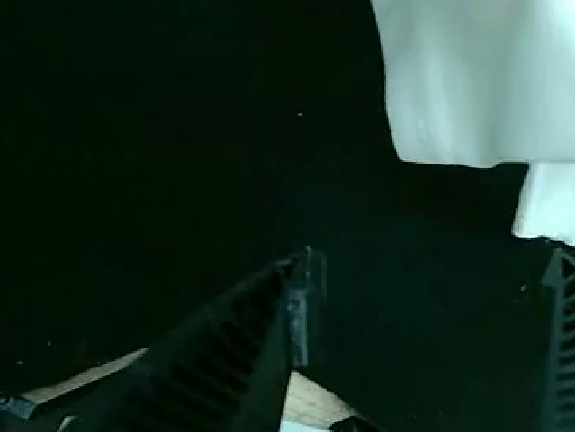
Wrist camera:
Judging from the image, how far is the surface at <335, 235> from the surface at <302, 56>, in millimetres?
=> 52 millimeters
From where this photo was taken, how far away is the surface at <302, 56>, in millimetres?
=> 182 millimeters
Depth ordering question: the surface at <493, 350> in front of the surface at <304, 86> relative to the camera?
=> no
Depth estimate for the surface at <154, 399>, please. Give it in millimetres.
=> 97 millimeters
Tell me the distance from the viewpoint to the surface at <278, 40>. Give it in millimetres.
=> 181 millimeters
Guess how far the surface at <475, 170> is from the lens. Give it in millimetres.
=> 192 millimeters
